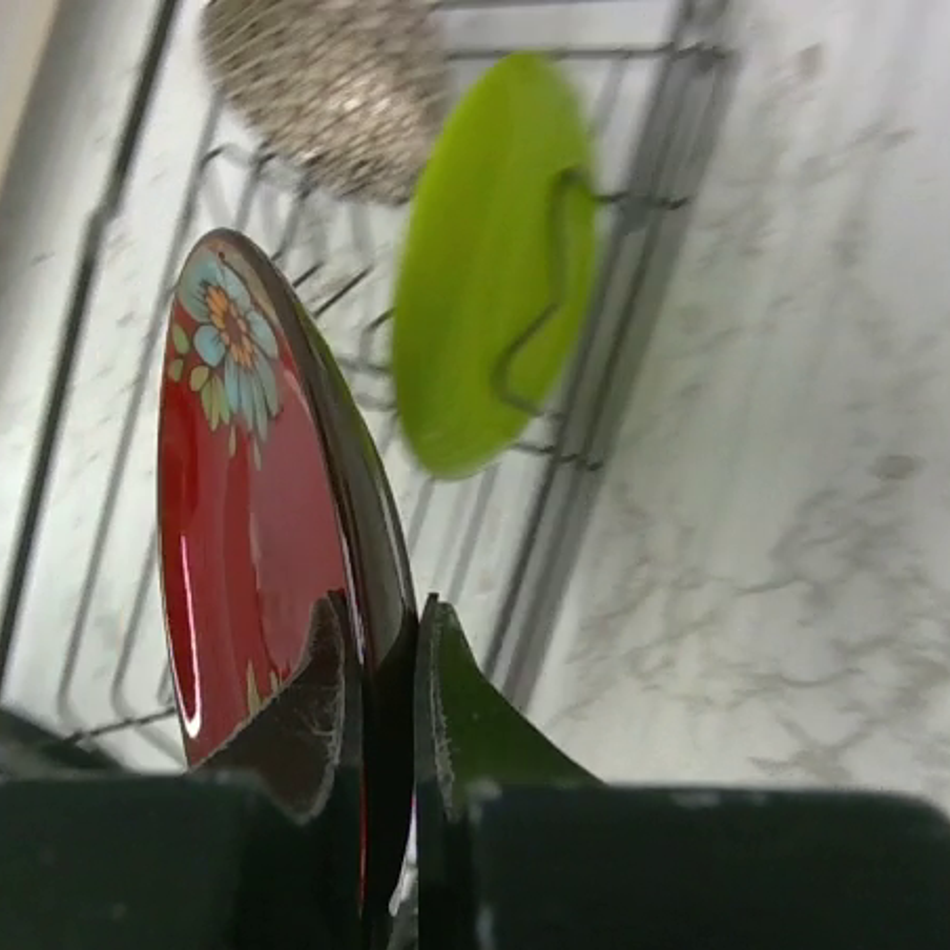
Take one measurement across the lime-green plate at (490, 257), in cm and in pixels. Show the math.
Physical size: about 13.7 cm
Opposite edges: (457, 475), (537, 56)
Apparent size = sqrt((537 - 457)^2 + (475 - 56)^2) = 427 px
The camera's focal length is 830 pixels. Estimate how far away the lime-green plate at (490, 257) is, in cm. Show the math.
Depth = focal length * physical size / apparent size = 830 * 13.7 / 427 = 26.6 cm
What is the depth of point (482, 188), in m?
0.250
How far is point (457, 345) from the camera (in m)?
0.255
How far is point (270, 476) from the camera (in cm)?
18.6
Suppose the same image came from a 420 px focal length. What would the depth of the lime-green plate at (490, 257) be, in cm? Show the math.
Depth = focal length * physical size / apparent size = 420 * 13.7 / 427 = 13.5 cm
